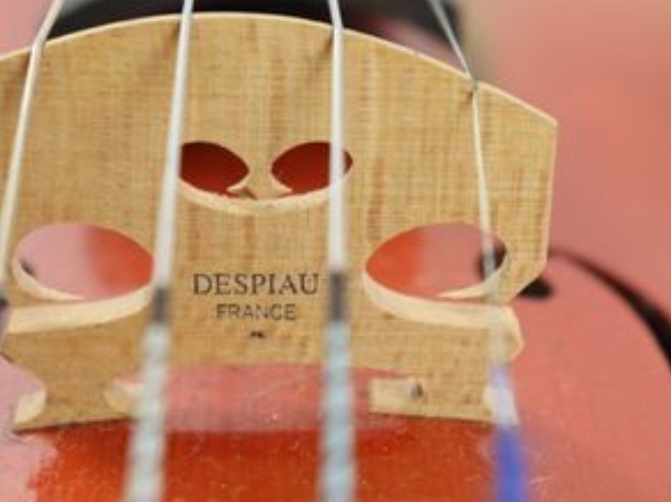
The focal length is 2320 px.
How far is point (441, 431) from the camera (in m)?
0.18
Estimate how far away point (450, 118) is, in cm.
17.6
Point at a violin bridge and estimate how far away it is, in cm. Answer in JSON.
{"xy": [257, 208], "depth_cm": 17.8}
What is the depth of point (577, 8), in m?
0.28
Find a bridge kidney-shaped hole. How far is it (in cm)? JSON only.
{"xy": [81, 261], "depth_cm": 20.8}
